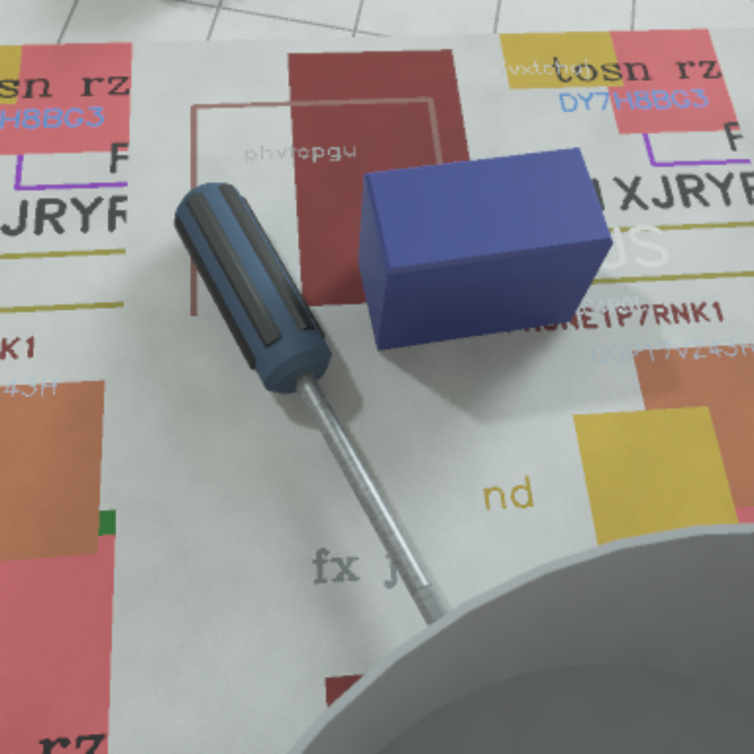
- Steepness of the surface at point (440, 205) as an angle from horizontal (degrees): 0°
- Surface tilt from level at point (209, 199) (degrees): 7°
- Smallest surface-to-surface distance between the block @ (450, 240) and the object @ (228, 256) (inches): 0.6 in
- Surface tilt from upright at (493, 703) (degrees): 90°
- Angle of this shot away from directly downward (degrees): 25°
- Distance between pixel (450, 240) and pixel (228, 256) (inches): 2.8 in
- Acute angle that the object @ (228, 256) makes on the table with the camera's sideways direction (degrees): 61°
